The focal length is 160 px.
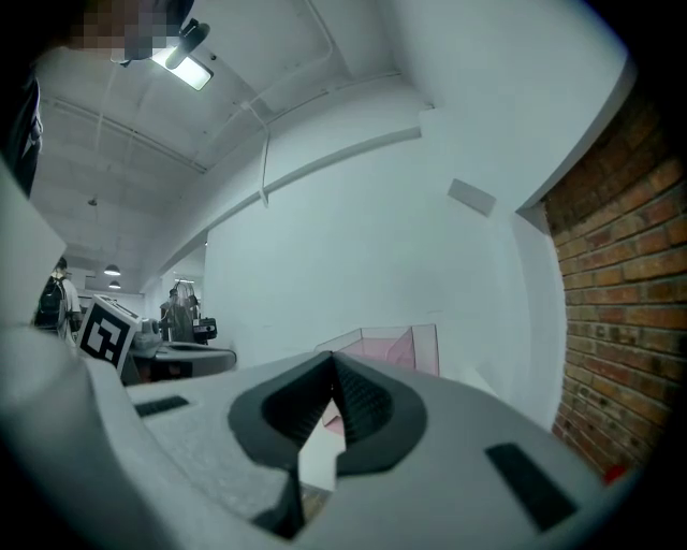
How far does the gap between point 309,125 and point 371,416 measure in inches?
67.75

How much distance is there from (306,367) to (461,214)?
915mm

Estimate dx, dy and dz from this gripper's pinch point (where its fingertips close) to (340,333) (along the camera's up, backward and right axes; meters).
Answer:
(-0.255, -0.717, 0.017)

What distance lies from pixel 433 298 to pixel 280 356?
0.953 m

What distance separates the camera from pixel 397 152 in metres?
0.822

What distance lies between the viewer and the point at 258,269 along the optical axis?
1125 millimetres

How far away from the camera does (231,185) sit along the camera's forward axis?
1453mm

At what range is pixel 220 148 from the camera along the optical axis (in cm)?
160.1

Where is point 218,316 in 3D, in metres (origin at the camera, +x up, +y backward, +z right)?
(-0.388, -1.290, -1.129)

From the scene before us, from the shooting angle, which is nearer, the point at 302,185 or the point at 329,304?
the point at 329,304

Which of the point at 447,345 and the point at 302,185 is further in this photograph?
the point at 302,185

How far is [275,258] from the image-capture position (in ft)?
3.508

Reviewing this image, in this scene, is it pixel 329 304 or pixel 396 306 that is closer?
pixel 396 306

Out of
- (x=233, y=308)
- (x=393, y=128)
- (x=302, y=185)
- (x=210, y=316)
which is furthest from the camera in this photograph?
(x=210, y=316)

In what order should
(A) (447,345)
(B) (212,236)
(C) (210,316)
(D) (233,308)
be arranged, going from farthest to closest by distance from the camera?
(B) (212,236) > (C) (210,316) > (D) (233,308) > (A) (447,345)

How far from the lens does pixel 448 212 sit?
686 mm

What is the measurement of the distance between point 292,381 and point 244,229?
151.2cm

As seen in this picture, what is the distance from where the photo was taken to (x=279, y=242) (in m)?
1.071

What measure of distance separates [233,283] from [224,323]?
1.258 ft

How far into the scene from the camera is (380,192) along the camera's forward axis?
836 mm

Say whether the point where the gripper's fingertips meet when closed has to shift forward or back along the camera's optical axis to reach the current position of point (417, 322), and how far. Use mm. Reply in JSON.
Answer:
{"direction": "forward", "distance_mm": 583}

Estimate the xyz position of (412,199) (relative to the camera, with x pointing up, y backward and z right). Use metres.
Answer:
(0.398, -0.762, 0.388)

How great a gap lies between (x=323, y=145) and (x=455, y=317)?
1338 millimetres

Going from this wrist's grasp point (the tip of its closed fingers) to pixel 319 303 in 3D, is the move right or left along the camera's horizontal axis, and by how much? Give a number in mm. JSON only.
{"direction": "left", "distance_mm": 103}

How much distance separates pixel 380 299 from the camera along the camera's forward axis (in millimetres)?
770

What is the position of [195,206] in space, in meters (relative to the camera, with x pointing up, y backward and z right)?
(1.009, -1.822, -2.111)

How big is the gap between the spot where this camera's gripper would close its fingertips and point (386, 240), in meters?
0.765
